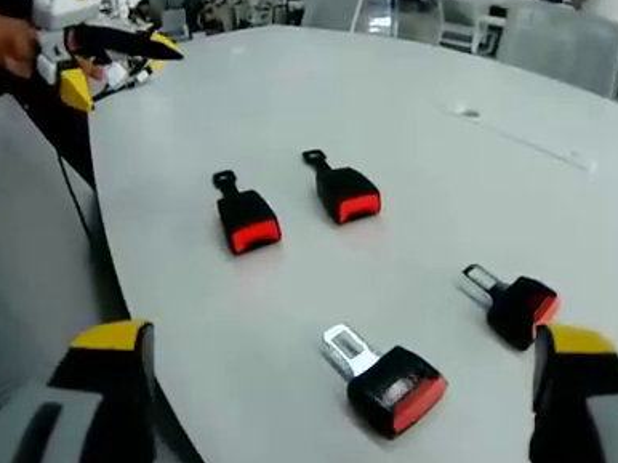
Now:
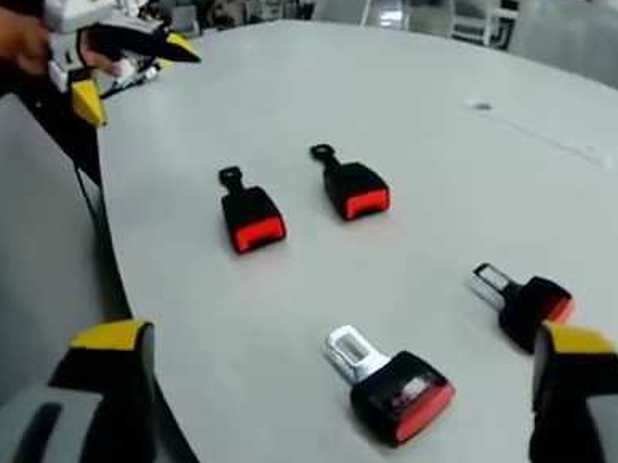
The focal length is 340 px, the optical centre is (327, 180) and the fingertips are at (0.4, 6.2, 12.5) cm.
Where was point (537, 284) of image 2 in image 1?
[523, 283]
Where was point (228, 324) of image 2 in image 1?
[225, 324]
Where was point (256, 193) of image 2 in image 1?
[251, 196]
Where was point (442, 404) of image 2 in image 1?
[436, 396]
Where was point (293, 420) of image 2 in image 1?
[293, 415]
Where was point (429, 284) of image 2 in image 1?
[419, 285]
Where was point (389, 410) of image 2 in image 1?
[385, 403]
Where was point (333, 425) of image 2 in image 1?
[331, 420]
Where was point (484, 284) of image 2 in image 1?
[472, 284]
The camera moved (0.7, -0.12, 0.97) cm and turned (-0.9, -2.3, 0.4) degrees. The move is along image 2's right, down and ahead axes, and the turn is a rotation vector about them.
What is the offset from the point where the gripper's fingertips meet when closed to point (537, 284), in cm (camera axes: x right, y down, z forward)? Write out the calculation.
Match in image 1: (523, 283)
Lens distortion: too large to triangulate
Depth ≈ 21.2 cm
Right of the camera ≈ 15.7 cm
Down from the camera ≈ 7.8 cm
From the fingertips = (right, down, depth) - fingertips = (15.7, 7.8, 21.2) - (0.4, 6.2, 12.5) = (15.3, 1.6, 8.7) cm
Between the fingers? no
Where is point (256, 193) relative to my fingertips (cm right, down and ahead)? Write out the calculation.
Match in image 1: (251, 196)
Lens distortion: small
With the camera's turn undone = (251, 196) rotated by (0.9, 2.3, -0.4) degrees = (265, 191)
Parallax in x = 265 - 256 = 9 px, too small to triangulate
Depth ≈ 33.3 cm
Right of the camera ≈ -7.1 cm
Down from the camera ≈ 1.2 cm
From the fingertips = (right, down, depth) - fingertips = (-7.1, 1.2, 33.3) - (0.4, 6.2, 12.5) = (-7.5, -5.0, 20.8) cm
Between the fingers? no
